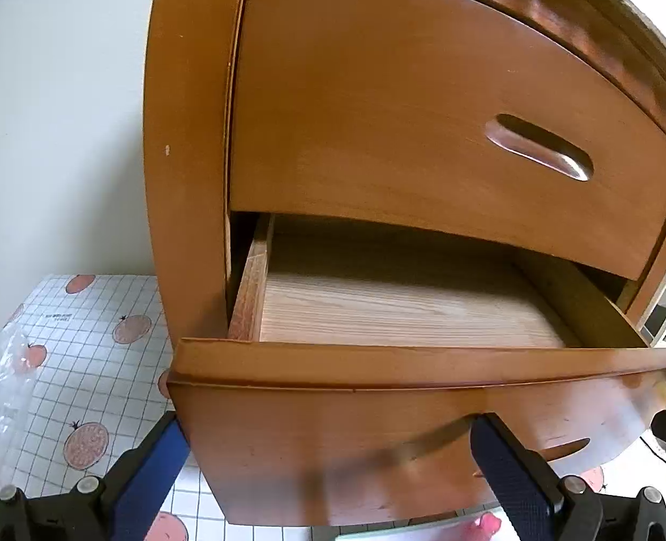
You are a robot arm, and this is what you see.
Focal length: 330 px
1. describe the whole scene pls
A brown wooden cabinet with curved drawer fronts fills most of the view, and its lower drawer is open and looks empty. Two dark gripper fingers reach in from the bottom edge. A pale wall is on the left, above a white grid-patterned covering with reddish round fruit prints.
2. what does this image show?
A gripper in front of a brown wooden cabinet with its lower drawer pulled open.
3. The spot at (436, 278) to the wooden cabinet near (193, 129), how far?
Close to 11.0 inches.
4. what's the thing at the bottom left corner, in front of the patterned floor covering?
a black and blue gripper finger
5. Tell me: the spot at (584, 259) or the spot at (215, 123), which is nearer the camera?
Going with the spot at (215, 123).
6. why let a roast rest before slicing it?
Resting helps the meat hold on to its juices when it's cut.
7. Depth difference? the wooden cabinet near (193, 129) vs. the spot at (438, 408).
The wooden cabinet near (193, 129) is farther by 1.9 inches.
